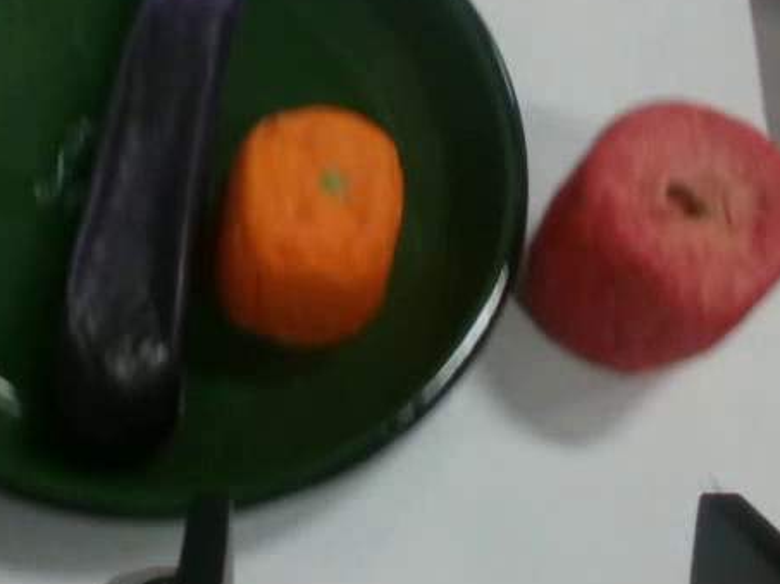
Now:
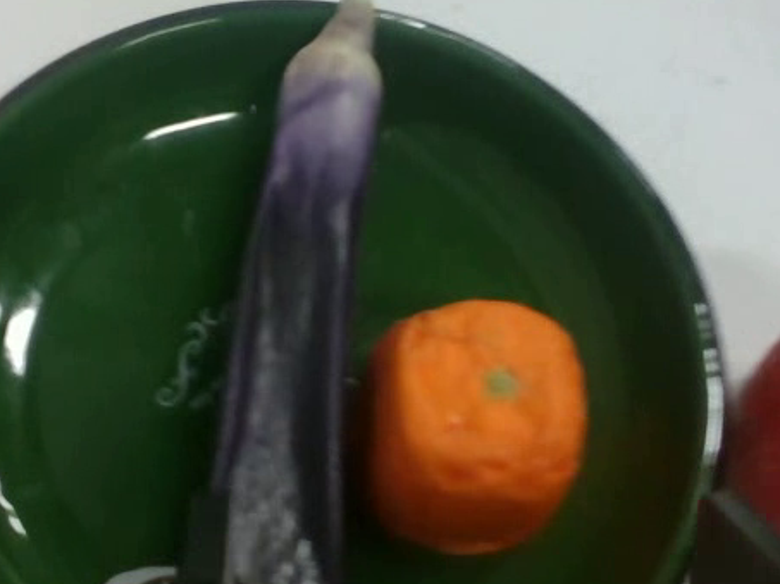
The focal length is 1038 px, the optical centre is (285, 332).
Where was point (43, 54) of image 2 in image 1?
out of view
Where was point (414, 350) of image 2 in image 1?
[261, 147]
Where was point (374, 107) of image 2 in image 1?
out of view
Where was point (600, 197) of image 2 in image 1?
[446, 43]
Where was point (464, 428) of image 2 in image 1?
[298, 216]
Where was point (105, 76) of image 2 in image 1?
out of view
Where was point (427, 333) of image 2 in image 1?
[275, 133]
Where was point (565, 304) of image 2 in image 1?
[408, 138]
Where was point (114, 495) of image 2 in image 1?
out of view
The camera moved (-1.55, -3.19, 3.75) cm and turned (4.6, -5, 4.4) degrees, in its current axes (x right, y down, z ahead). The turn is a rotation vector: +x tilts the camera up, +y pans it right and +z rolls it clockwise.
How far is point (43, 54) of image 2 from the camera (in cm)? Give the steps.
In image 1: out of view, so can't triangulate
Estimated depth ≈ 34.6 cm
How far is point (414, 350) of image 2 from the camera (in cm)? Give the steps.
In image 1: (261, 147)
Lens distortion: small
With the camera's turn undone = (261, 147) rotated by (-4.6, 5, -4.4) degrees = (341, 231)
Parallax in y = 231 - 350 = -119 px
Pixels from centre = 231 - 332 = -101 px
Depth = (focal length · move down - pixels from centre · move ahead) / parallax = (1038 · (-3.19) - (-101) · 3.75) / (-119) = (-3311.22 - (-378.75)) / (-119) = -2932.47 / (-119) = 24.6 cm
